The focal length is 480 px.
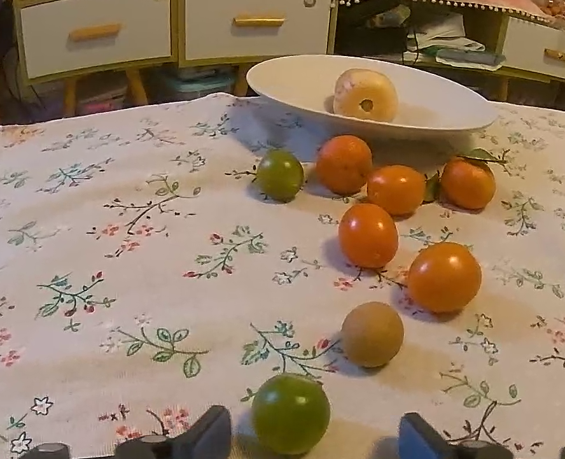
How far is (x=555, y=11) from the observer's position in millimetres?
1379

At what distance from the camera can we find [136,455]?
0.09 m

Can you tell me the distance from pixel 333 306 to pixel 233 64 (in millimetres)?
1113

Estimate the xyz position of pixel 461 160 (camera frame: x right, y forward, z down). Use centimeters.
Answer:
(11.9, 30.2, -5.0)

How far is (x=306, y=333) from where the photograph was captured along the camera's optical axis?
0.652 feet

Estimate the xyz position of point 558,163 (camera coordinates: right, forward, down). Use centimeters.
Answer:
(25.1, 38.4, -7.1)

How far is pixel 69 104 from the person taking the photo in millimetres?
1116

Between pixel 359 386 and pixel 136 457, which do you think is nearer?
pixel 136 457

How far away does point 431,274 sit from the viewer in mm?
207

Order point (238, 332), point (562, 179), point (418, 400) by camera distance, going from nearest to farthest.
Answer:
point (418, 400), point (238, 332), point (562, 179)

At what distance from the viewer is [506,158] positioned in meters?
0.37

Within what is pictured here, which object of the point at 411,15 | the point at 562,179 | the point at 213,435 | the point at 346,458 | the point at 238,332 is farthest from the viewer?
the point at 411,15

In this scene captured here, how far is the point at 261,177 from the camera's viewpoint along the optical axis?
0.29 meters

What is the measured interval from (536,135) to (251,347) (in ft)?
1.32

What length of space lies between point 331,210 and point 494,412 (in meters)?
0.16

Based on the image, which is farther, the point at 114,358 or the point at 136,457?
the point at 114,358

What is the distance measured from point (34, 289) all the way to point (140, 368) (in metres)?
0.08

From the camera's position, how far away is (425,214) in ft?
0.97

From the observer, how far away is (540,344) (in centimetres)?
19.9

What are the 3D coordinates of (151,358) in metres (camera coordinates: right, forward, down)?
(-0.054, 0.182, 0.051)

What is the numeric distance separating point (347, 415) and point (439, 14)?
1.37 meters

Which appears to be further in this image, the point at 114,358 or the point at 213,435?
the point at 114,358

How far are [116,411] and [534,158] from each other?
15.36 inches
